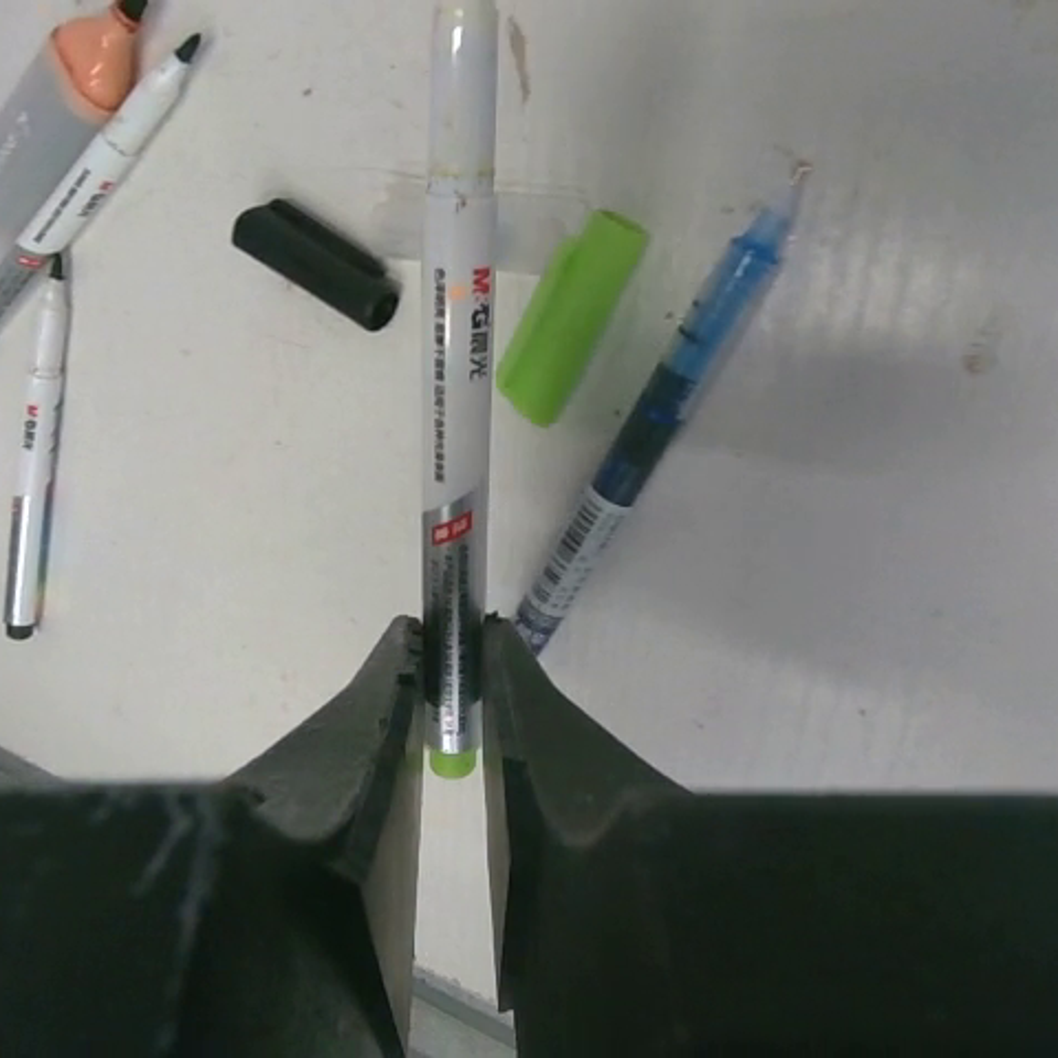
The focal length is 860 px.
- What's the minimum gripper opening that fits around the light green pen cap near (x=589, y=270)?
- In reality, the light green pen cap near (x=589, y=270) is 1.5 cm wide.
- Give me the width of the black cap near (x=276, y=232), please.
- To grasp the black cap near (x=276, y=232), the gripper must open about 1.4 cm.
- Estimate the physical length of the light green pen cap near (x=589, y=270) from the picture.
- Measured end to end, the light green pen cap near (x=589, y=270) is approximately 4.0 cm.
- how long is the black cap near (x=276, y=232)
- Measured end to end, the black cap near (x=276, y=232) is approximately 4.1 cm.
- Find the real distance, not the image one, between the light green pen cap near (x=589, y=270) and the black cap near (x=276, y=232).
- As the crow flies, the light green pen cap near (x=589, y=270) to the black cap near (x=276, y=232) is 7.4 cm.
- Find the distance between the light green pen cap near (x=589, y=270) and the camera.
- From the look of it, the light green pen cap near (x=589, y=270) is 15.6 cm from the camera.
